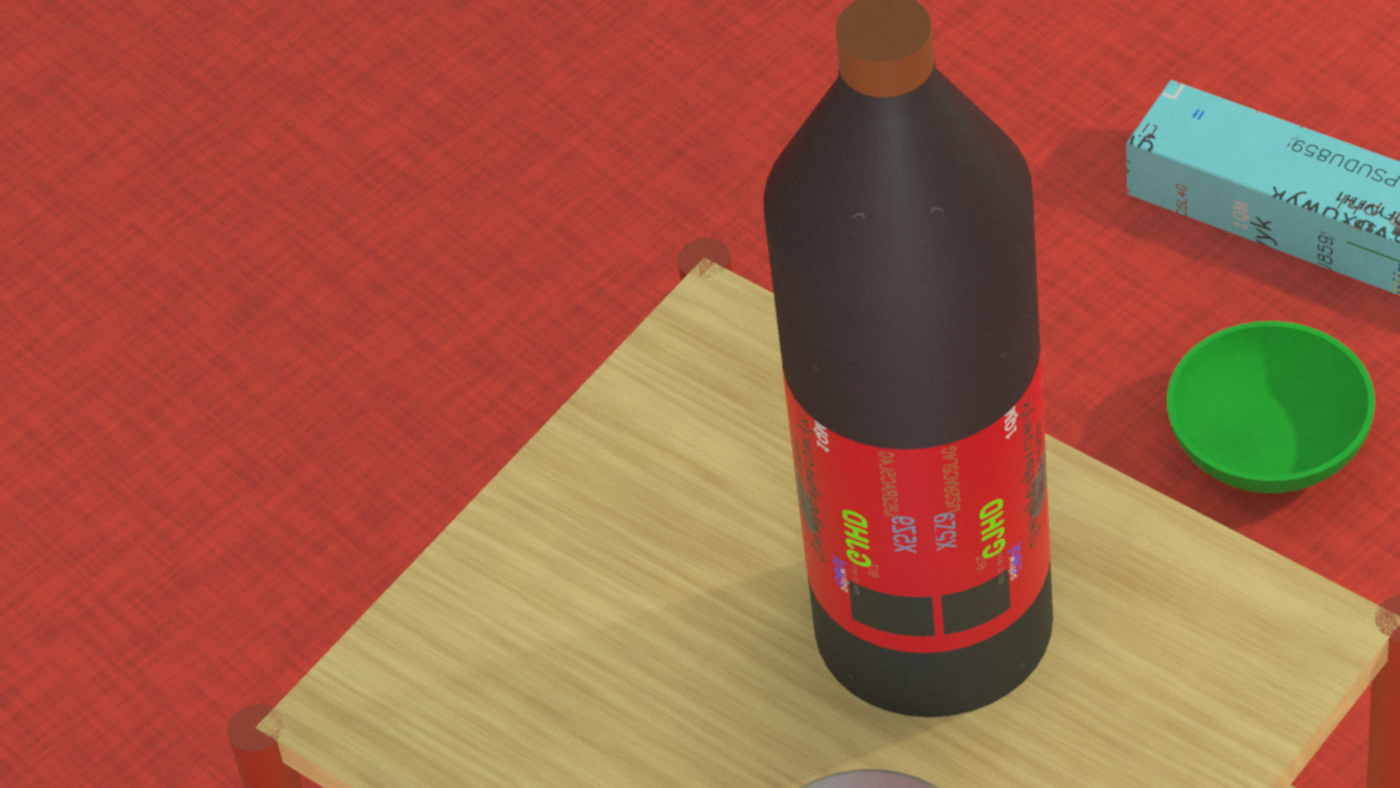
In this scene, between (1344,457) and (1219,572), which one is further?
(1344,457)

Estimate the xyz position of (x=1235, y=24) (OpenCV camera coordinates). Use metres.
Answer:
(0.271, -0.187, 2.170)

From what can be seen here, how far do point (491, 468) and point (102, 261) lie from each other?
248 mm

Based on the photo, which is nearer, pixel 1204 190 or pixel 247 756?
pixel 247 756

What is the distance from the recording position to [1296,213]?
2.043 metres

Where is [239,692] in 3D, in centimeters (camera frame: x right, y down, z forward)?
(-21.1, 13.7, 196.1)

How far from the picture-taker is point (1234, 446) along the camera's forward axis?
1993mm

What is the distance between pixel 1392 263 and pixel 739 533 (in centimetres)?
53.9

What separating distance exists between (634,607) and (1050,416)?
1.556 ft

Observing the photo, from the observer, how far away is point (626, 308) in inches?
82.16

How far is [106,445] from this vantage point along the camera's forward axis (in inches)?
81.17

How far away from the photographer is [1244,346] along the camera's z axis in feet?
6.589

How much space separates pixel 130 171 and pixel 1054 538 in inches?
29.07

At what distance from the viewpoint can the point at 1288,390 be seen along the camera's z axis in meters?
2.009

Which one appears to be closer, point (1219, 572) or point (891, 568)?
point (891, 568)

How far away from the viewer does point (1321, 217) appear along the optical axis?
6.678ft

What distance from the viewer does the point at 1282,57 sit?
215.3 cm
